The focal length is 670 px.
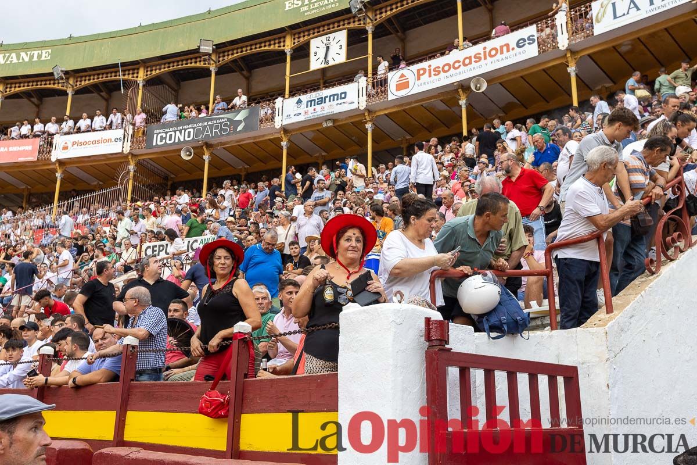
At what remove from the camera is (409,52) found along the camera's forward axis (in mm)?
23781

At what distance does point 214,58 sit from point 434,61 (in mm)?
9391

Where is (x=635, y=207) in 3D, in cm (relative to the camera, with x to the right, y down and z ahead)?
(195, -17, 456)

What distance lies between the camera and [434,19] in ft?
75.9

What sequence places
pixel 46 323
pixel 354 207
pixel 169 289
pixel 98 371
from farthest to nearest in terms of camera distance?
pixel 354 207 > pixel 46 323 > pixel 169 289 > pixel 98 371

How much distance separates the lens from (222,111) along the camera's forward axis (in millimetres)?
24000

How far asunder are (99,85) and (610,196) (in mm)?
27880

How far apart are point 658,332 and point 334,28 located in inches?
778

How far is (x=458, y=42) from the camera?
19688mm

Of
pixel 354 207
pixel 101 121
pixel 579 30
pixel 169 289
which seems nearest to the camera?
pixel 169 289

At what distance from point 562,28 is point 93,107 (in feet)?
69.8

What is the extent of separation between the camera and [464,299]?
4.12 meters

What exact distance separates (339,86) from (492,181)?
1640 centimetres

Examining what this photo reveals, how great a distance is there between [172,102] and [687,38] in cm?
1960

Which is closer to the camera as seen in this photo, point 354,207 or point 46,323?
point 46,323

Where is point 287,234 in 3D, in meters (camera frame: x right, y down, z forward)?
(-1.10, 0.04, 12.11)

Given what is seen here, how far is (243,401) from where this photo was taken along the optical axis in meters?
3.98

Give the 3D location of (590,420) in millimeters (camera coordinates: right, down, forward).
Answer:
(1413, 1098, 3928)

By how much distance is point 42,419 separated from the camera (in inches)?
111

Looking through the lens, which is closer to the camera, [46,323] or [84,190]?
[46,323]

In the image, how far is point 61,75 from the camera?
26.7m

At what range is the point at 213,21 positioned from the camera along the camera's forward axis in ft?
80.8

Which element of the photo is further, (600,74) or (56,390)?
(600,74)
